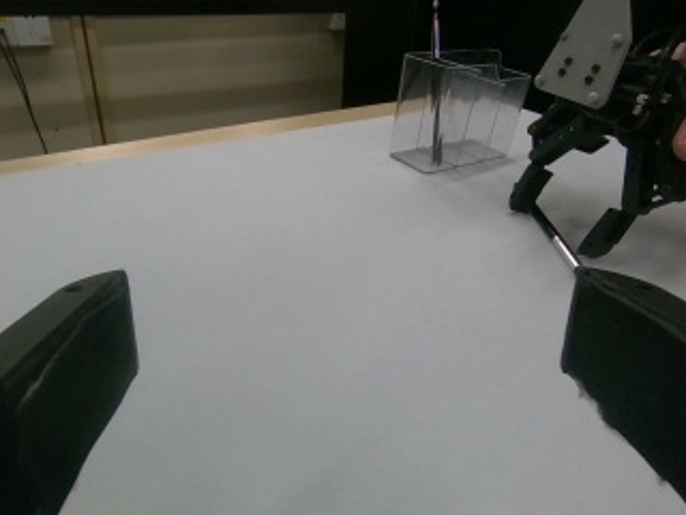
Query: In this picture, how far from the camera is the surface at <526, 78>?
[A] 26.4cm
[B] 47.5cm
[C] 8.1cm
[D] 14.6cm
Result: B
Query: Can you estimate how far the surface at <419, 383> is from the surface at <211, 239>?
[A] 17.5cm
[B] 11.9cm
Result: A
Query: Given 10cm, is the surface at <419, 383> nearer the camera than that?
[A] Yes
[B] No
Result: B
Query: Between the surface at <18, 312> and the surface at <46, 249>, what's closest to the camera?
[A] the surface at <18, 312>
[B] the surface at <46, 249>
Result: A
